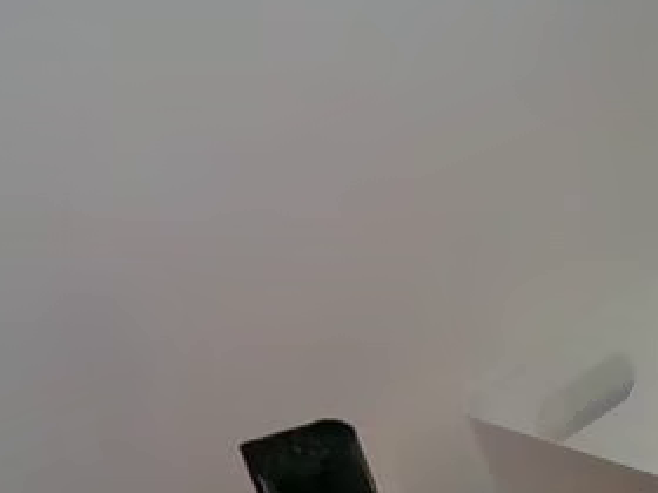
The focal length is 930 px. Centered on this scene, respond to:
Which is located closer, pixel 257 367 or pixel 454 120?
pixel 257 367

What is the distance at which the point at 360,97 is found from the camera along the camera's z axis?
0.528m

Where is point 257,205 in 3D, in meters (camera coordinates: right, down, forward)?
(-0.039, -0.022, 0.501)

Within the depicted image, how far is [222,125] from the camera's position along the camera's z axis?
48.8 cm

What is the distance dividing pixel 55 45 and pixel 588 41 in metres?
0.340

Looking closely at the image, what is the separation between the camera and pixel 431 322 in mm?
564

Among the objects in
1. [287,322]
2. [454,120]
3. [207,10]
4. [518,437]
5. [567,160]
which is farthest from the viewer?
[567,160]

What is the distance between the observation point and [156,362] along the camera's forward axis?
0.478 metres

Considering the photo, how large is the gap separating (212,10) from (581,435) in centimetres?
32.0

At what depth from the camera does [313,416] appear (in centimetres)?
52.8

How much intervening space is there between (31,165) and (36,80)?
40 mm

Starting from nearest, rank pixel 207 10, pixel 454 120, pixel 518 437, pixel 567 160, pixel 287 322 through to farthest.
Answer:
pixel 518 437 < pixel 207 10 < pixel 287 322 < pixel 454 120 < pixel 567 160

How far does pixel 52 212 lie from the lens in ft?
1.464

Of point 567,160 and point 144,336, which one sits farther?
point 567,160

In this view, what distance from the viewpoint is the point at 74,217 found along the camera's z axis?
452 millimetres

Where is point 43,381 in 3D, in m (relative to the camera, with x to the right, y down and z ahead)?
(-0.142, 0.067, 0.448)

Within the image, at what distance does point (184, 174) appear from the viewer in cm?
47.9

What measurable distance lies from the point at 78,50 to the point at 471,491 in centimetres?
35.9

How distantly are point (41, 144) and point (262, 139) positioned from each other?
118 millimetres

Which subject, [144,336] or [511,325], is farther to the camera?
[511,325]

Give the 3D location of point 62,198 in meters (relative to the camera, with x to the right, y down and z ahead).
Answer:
(-0.131, -0.023, 0.448)

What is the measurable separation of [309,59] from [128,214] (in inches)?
5.19

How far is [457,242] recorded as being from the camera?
0.569 m
